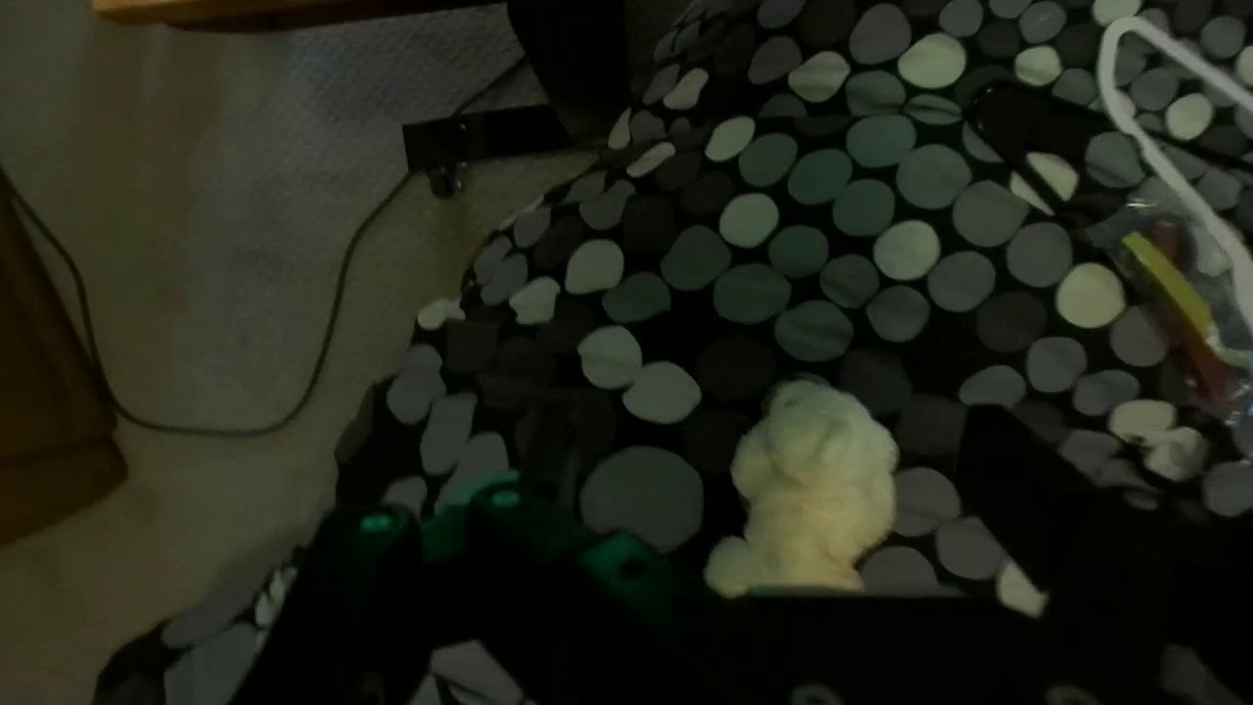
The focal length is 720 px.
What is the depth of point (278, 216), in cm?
128.1
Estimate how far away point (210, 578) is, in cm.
134.6
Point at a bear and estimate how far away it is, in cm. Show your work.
Pixel: (817, 490)
Opposite edges: (732, 478), (896, 519)
Size in the image = √((896 − 732)² + (519 − 478)²) = 169 px
Real size ≈ 10.7 cm
Distance = focal length × real size / size in the image = 720 × 10.7 / 169 = 45.6 cm
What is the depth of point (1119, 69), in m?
0.491
